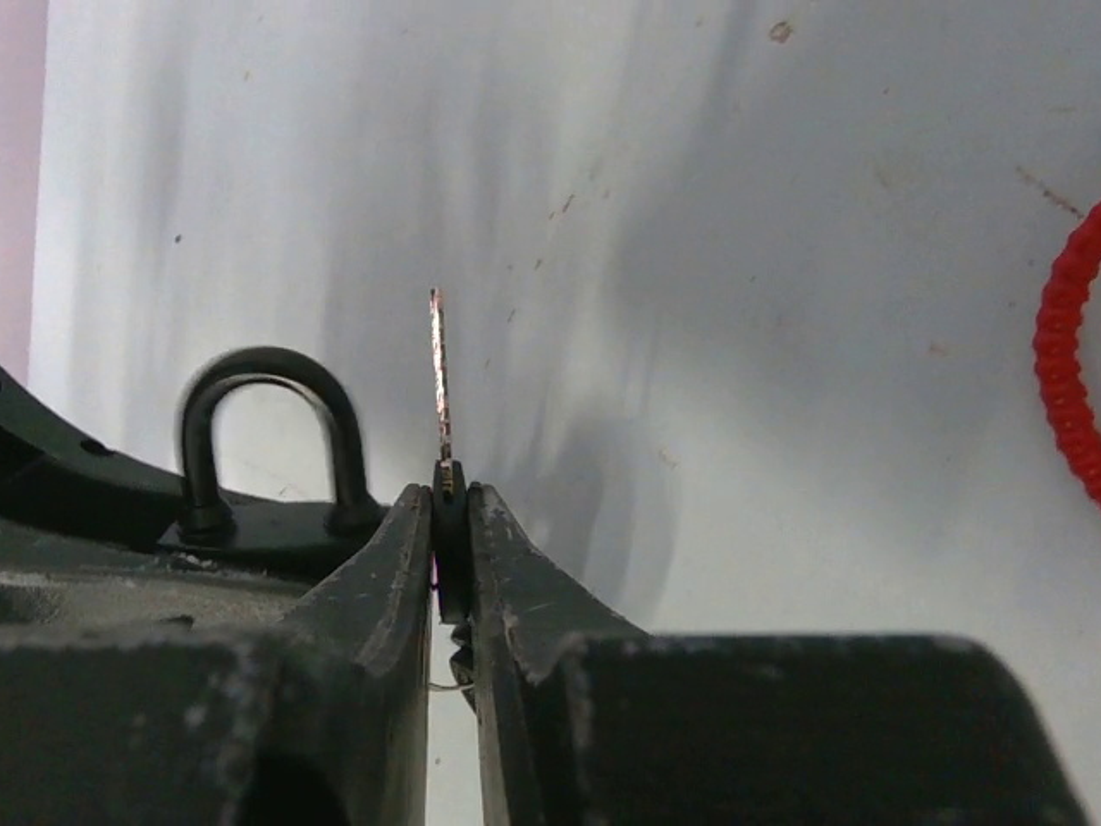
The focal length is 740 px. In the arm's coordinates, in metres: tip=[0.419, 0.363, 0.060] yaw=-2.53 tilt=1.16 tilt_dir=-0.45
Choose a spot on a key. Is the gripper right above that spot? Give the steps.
Key: at (449, 517)
Where the gripper would land: (582, 492)
Offset right in the picture ≈ 0.013 m (measured in the arm's xy plane; from this camera angle, the point appears left of the landing spot)
Offset up in the picture ≈ -0.002 m
Picture right, in the arm's axes = (cos(yaw), sin(yaw)) = (cos(-2.53), sin(-2.53)) = (-0.819, -0.574)
Picture up, in the arm's axes = (-sin(yaw), cos(yaw)) = (0.574, -0.819)
Move = offset right × picture right + offset up × picture up = 0.013 × (-0.819, -0.574) + (-0.002) × (0.574, -0.819) = (-0.012, -0.006) m
New position = tip + move = (0.419, 0.363) + (-0.012, -0.006) = (0.407, 0.357) m
Length of the move = √((-0.012)² + (-0.006)²) = 0.013 m
Lined up (within 0.02 m)? 0.013 < 0.02, so yes
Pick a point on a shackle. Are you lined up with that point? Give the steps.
Shackle: at (270, 431)
Where the gripper would land: (582, 492)
Offset right in the picture ≈ -0.145 m
Offset up in the picture ≈ 0.018 m
Picture right, in the arm's axes = (cos(yaw), sin(yaw)) = (cos(-2.53), sin(-2.53)) = (-0.819, -0.574)
Picture up, in the arm's axes = (-sin(yaw), cos(yaw)) = (0.574, -0.819)
Move = offset right × picture right + offset up × picture up = -0.145 × (-0.819, -0.574) + 0.018 × (0.574, -0.819) = (0.129, 0.068) m
New position = tip + move = (0.419, 0.363) + (0.129, 0.068) = (0.548, 0.431) m
Length of the move = √(0.129² + 0.068²) = 0.146 m
Lined up (within 0.02 m)? 0.146 ≥ 0.02, so no
